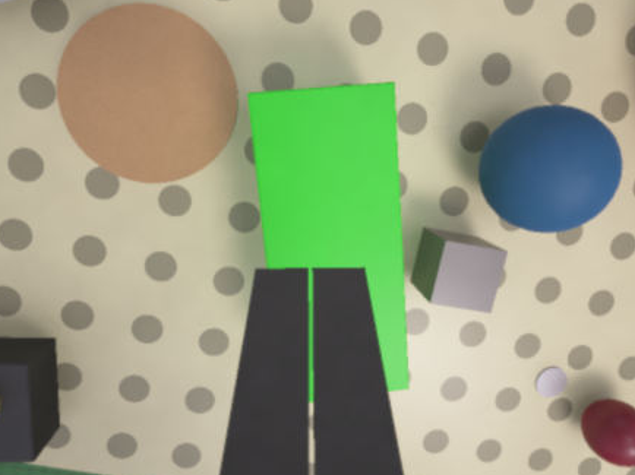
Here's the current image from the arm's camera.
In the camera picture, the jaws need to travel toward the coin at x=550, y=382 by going down.
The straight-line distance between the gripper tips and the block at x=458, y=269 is 14.3 cm.
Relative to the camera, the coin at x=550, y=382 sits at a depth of 28.8 cm.
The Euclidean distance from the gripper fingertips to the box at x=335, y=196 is 9.2 cm.
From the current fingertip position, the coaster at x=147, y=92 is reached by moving 8.5 cm left, 1.4 cm up and 14.7 cm forward.
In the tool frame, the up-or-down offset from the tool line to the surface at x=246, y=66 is 2.5 cm up.
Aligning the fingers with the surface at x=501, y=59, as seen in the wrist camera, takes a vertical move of 2.6 cm up.
